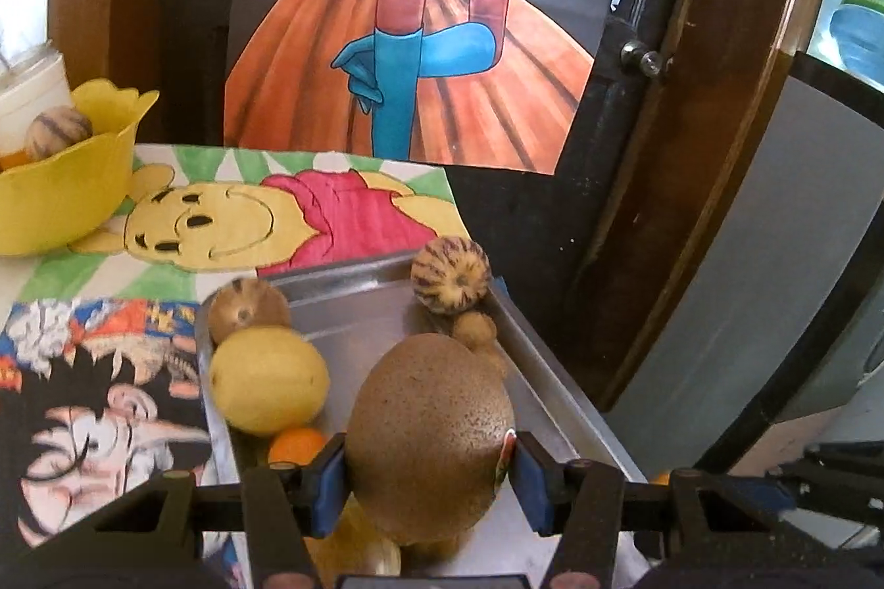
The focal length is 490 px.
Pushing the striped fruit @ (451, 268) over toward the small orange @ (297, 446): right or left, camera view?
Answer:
left
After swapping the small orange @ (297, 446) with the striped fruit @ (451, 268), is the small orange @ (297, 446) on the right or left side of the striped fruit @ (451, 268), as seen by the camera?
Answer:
right
